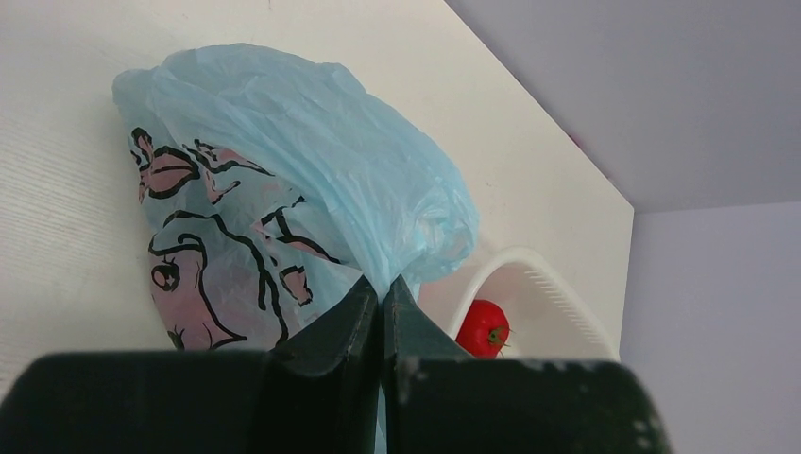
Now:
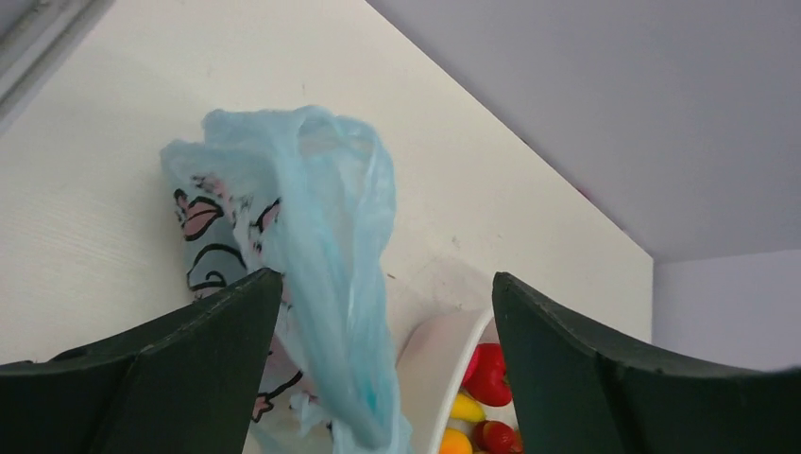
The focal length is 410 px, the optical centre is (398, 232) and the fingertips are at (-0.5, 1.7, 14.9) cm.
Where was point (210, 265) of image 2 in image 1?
[181, 228]
